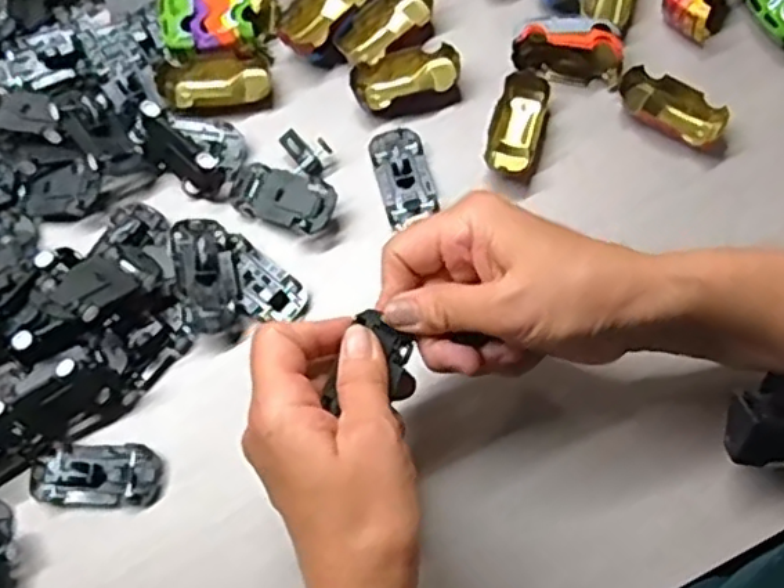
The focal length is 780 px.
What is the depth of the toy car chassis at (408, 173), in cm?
45.1
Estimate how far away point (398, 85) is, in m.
0.458
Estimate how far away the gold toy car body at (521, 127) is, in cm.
45.8
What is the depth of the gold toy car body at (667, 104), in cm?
45.8
